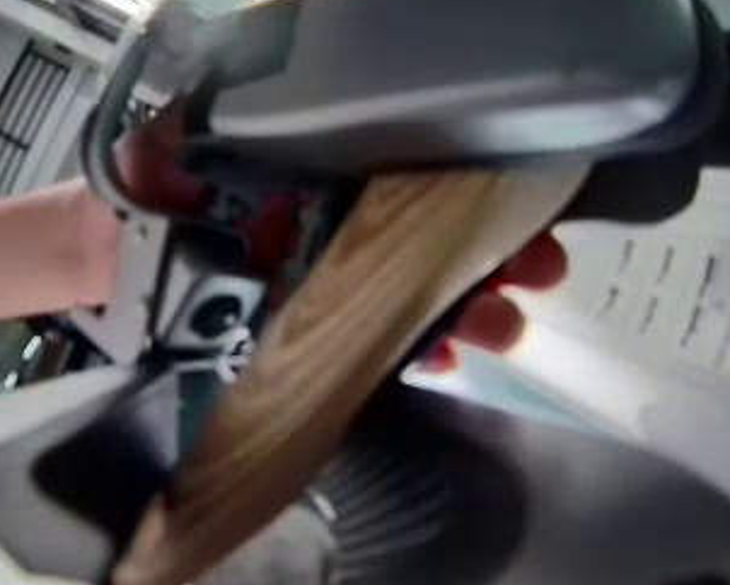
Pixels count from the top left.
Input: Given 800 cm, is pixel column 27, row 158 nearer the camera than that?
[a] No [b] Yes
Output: b
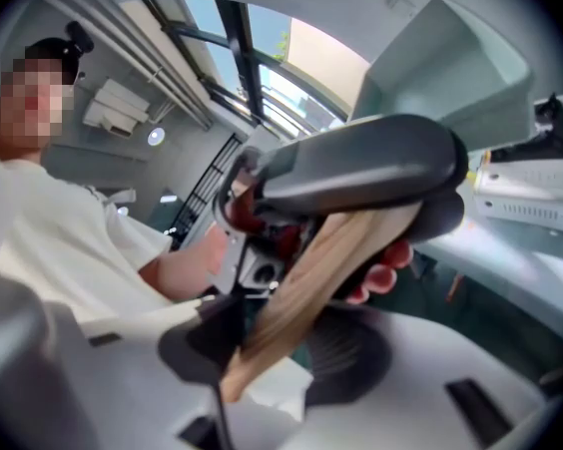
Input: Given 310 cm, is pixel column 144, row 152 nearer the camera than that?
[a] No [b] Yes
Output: a
